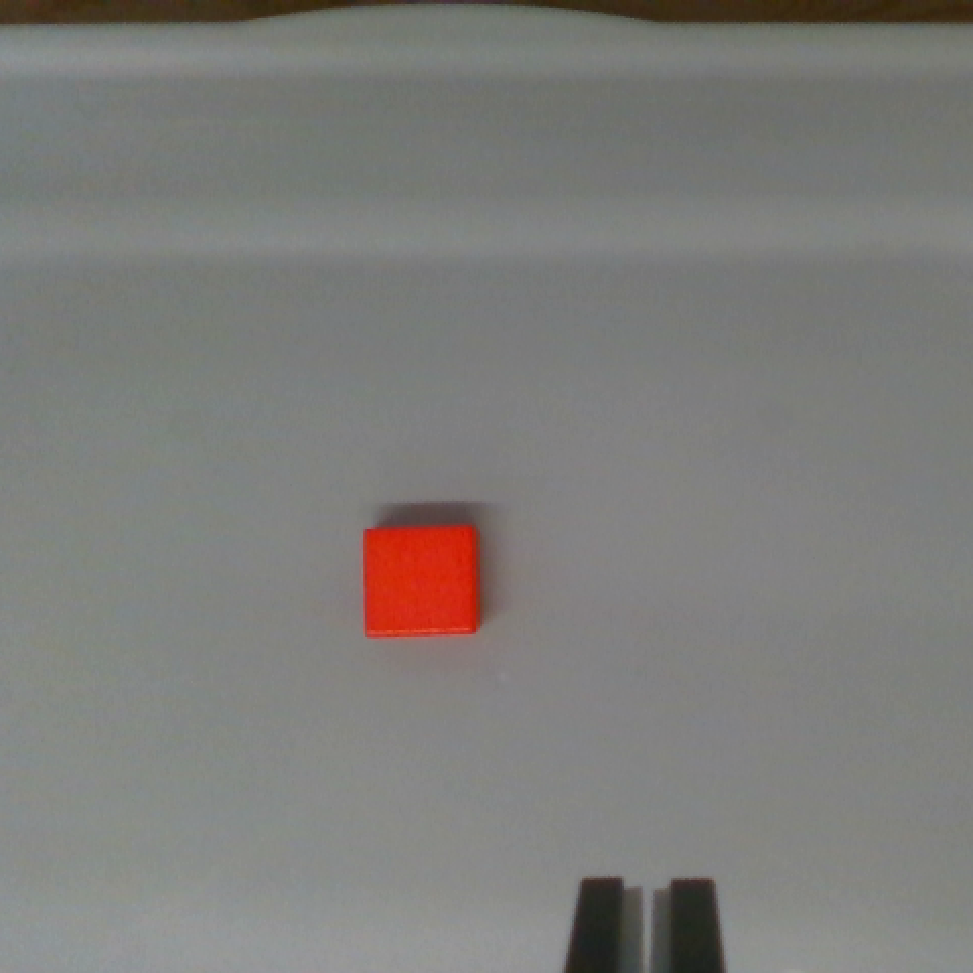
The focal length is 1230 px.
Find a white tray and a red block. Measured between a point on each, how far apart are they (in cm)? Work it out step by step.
White tray: at (834, 363), depth ≈ 53.0 cm
Red block: at (420, 568), depth ≈ 49.9 cm
Offset in the image plane ≈ 19.2 cm
Depth offset = 53.0 − 49.9 = 3.1 cm
Straight-line distance = √(offset in the image plane² + depth offset²) = √(19.2² + 3.1²) = 19.4 cm
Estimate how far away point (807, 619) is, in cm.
52.5
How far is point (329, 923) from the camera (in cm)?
51.0
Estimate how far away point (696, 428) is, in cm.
52.6
